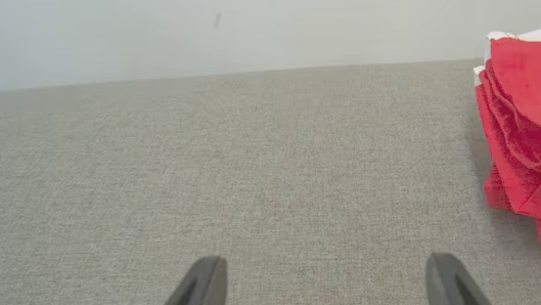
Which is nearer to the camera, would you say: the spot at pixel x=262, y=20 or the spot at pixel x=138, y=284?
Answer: the spot at pixel x=138, y=284
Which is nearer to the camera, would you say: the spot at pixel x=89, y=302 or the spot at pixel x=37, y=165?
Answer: the spot at pixel x=89, y=302
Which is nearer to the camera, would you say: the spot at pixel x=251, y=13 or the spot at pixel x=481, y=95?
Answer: the spot at pixel x=481, y=95
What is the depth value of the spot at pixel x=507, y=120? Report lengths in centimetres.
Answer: 24.9cm
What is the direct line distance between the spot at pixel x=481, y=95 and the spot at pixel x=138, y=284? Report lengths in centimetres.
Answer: 21.3cm
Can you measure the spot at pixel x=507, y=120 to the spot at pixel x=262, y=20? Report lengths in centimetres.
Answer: 41.8cm
